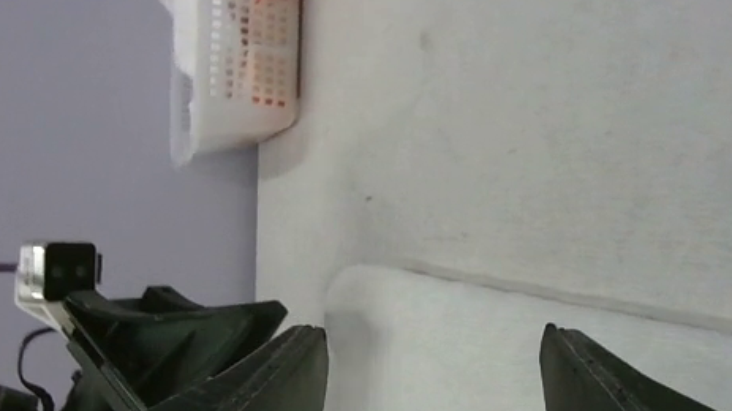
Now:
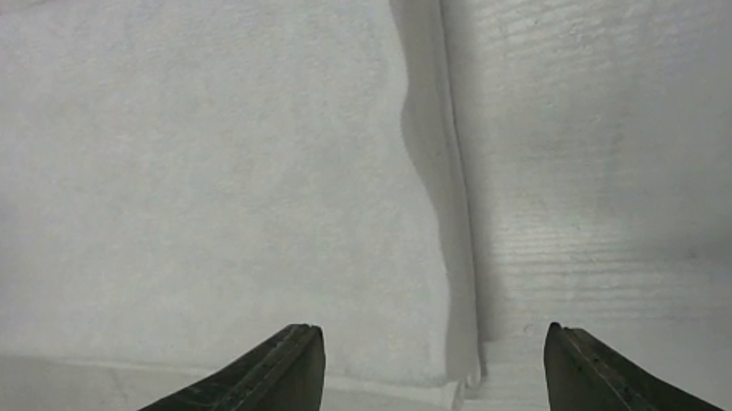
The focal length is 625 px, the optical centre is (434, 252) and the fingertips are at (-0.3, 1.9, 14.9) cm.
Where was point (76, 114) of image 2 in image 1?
[474, 390]
